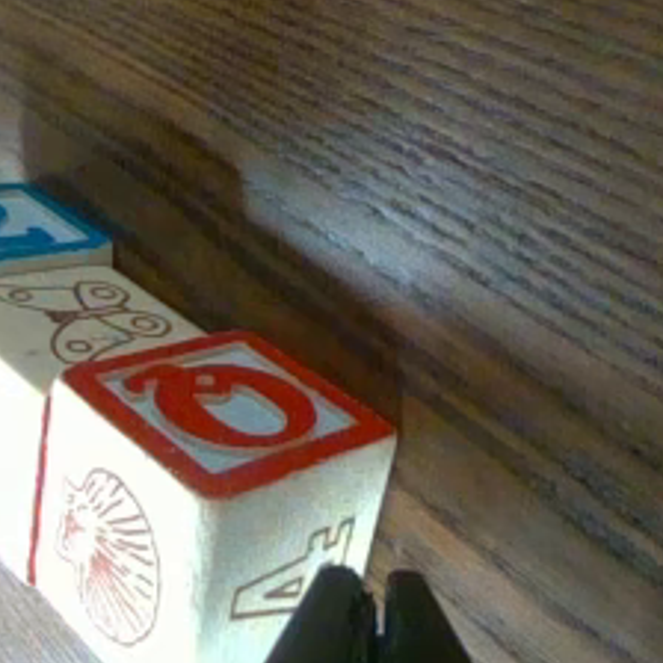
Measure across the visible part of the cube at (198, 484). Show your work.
True size ≈ 4.1 cm
Endpoints: (67, 619), (309, 371)
Apparent size = sqrt((309 - 67)^2 + (619 - 371)^2) = 347 px
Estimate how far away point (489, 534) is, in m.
0.109
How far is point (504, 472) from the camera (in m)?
0.107
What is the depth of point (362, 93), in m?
0.114
